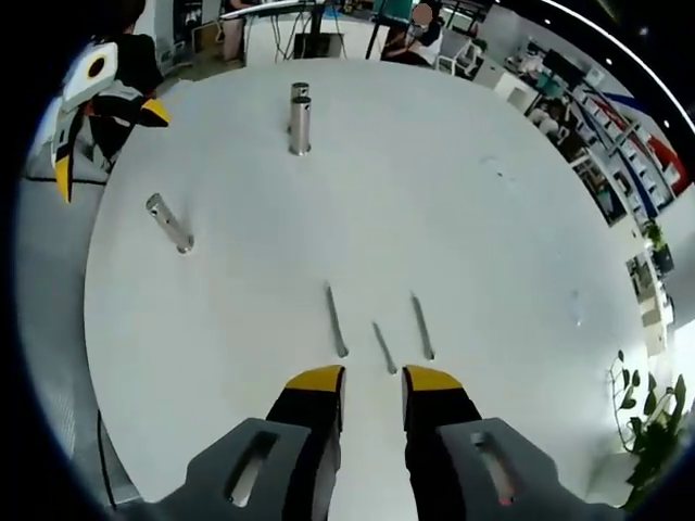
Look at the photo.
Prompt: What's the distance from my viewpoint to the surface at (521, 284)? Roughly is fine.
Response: 21 cm

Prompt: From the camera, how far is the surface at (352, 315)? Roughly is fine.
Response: 17 cm

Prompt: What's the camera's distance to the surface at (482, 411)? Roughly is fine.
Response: 15 cm

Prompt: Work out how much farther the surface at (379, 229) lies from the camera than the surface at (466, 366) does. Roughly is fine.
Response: 4 cm

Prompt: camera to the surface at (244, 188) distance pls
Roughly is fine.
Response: 19 cm

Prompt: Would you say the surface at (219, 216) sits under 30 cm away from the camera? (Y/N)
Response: Y

